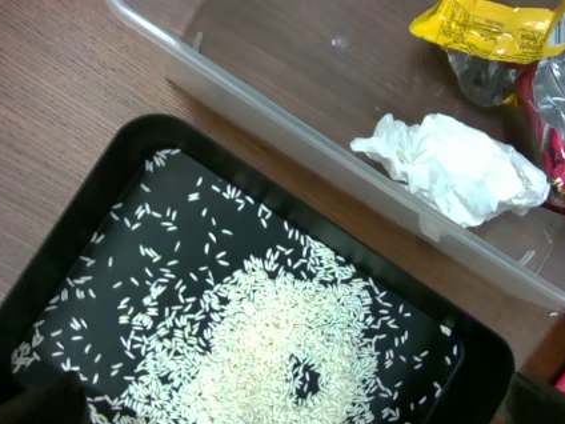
Check whether the black tray located at [45, 300] sits less than 100 millimetres away from the jaw tips. Yes or no?
no
